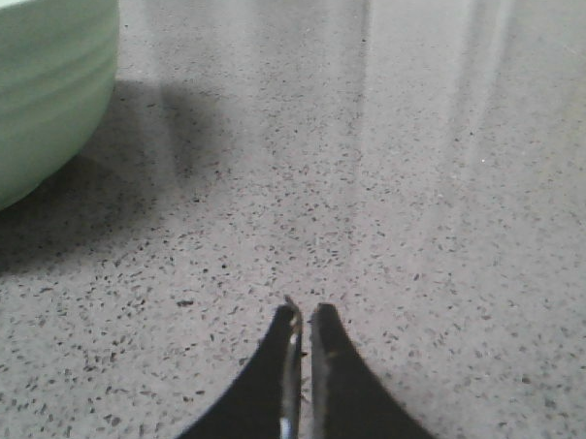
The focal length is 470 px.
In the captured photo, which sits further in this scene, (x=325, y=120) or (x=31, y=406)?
(x=325, y=120)

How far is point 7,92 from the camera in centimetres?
15.9

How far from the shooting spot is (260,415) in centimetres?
7.1

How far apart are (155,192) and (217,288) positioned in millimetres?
76

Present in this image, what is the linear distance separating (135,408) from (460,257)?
0.132m

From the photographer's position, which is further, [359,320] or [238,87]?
[238,87]

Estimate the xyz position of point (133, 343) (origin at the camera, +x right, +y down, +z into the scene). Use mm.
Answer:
(-54, 42, 164)

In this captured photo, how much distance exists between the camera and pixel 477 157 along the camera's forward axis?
0.846 feet

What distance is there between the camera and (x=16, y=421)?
142 mm

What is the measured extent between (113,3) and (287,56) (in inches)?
8.16

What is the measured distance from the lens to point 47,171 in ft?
0.673

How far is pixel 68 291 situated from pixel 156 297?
0.034 meters

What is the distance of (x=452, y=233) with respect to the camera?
20.7 centimetres

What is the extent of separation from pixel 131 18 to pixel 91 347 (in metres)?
0.409

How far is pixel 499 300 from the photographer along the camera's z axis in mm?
176

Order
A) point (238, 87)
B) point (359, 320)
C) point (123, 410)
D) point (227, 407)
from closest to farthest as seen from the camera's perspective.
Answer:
point (227, 407) → point (123, 410) → point (359, 320) → point (238, 87)

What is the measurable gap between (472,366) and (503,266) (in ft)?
0.174

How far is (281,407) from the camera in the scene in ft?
0.243

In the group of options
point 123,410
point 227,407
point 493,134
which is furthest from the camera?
point 493,134

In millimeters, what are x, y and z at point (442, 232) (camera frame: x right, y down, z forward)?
(66, 6, 208)

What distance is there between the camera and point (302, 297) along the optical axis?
179 mm

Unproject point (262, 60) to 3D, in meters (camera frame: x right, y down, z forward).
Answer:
(-0.025, -0.128, 0.382)

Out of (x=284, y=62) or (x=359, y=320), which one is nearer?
(x=359, y=320)
